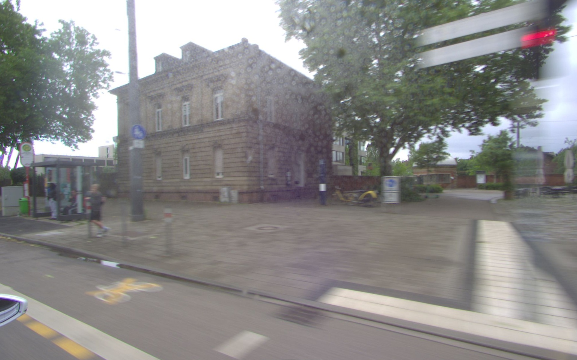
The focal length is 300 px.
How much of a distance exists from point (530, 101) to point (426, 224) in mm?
8280

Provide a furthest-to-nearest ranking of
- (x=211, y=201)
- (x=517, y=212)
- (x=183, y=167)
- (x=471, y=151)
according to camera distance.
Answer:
(x=471, y=151) → (x=183, y=167) → (x=211, y=201) → (x=517, y=212)

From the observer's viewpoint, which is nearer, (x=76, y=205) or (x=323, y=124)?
(x=76, y=205)

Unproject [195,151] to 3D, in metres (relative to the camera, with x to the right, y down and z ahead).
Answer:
(-6.83, -2.39, 21.59)

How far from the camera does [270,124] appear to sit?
20679 millimetres

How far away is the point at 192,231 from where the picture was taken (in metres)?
9.57

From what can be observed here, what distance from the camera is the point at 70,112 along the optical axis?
28.6m

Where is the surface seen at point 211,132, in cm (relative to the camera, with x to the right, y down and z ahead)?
(-546, -359, 2074)

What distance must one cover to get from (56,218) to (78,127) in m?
21.2

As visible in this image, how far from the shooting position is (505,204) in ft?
68.8

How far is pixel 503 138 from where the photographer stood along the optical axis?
40.4 meters

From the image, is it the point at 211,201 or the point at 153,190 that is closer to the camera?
the point at 211,201

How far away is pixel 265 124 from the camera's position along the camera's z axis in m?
20.3

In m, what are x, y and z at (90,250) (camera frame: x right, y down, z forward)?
(-4.79, 1.50, 7.13)

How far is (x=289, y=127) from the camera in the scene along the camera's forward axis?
2307 centimetres

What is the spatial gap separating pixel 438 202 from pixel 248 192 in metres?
14.2

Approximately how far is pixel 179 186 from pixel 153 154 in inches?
162

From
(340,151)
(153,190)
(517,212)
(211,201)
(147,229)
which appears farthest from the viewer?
(340,151)

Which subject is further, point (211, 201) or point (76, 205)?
point (211, 201)

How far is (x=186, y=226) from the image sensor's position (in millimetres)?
10663

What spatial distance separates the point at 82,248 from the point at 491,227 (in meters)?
12.4

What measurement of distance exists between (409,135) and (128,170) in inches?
981

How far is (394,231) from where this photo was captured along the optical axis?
9.36 meters
